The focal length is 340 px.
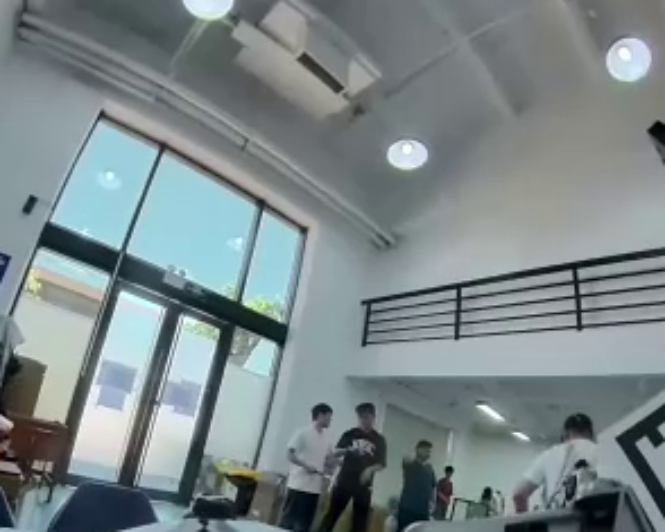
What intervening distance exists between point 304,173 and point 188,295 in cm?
222.3

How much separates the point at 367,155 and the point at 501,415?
172.69 inches

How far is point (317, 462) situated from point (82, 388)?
8.011 ft

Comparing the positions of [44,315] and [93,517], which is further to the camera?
[44,315]

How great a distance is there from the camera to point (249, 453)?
12.281ft

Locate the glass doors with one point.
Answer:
[152,381]

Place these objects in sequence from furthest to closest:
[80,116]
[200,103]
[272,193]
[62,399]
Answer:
[272,193] → [200,103] → [80,116] → [62,399]

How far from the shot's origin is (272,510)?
301.9 cm

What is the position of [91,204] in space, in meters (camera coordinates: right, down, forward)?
(-2.491, -0.796, 3.114)

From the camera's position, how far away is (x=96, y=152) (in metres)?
3.32

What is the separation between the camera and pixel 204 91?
408.4 centimetres

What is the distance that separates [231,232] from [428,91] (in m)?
3.21

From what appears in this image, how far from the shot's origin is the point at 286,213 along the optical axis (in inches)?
200.71

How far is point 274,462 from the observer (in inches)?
143.10

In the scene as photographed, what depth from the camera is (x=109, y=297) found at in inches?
117.60

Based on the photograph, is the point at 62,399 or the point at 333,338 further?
the point at 333,338

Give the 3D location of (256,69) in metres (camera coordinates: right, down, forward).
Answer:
(-0.708, -2.265, 3.770)

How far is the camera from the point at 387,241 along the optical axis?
5701 mm
